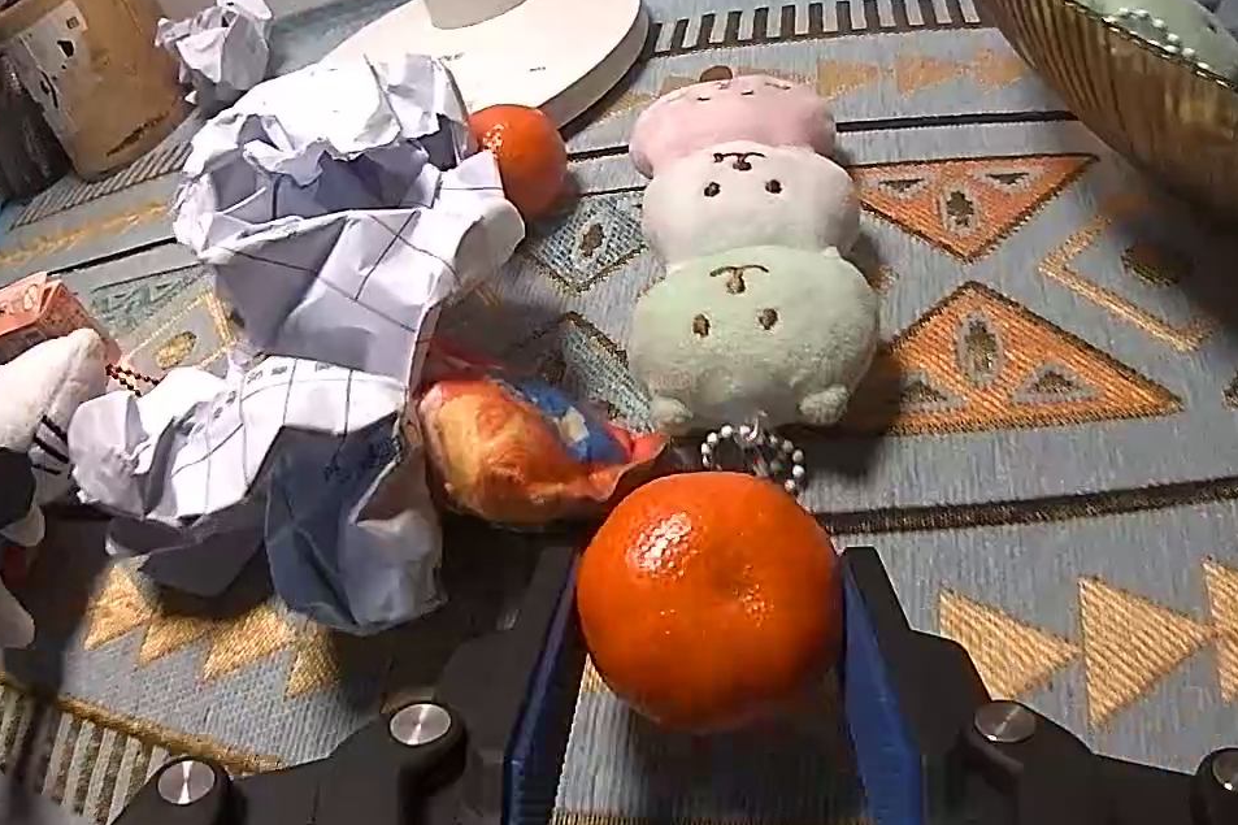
1. Under the convention that brightness falls off with distance from the lens in a depth image, which object shows up more brightly, the orange at (708, 603) or the three-face plush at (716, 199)?
the orange
2. Scanning the photo from top to bottom, do you reach the orange at (708, 603) before the three-face plush?
no
3. Trimming the image upward from its lower edge, which of the three-face plush or the orange at (708, 603) is the first to be trimmed off?
the orange
